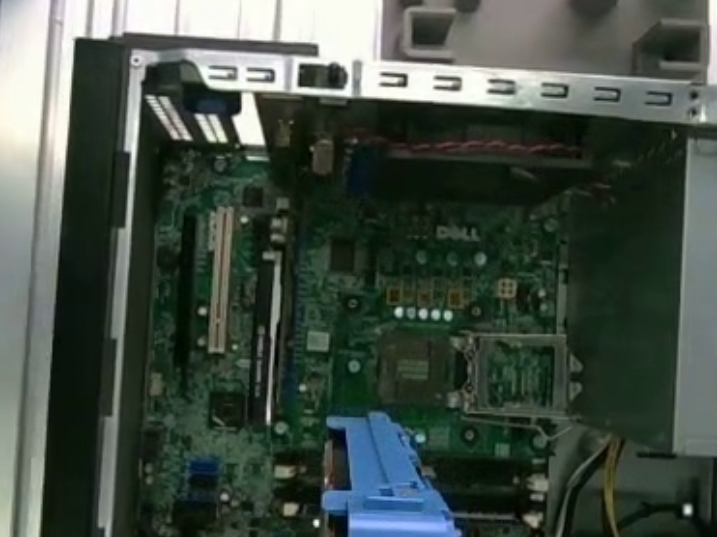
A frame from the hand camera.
- Between point 460,141 and point 364,362, which is further from where the shot was taken?
= point 364,362
- Between point 418,217 and point 76,418, which is further from where the shot was taken?
= point 418,217
- Between point 80,250 and point 234,201, which is further from where the shot was taken?
= point 234,201
- Give me the depth of point 545,43. (Unit: inches) Roughly is fine.
= 20
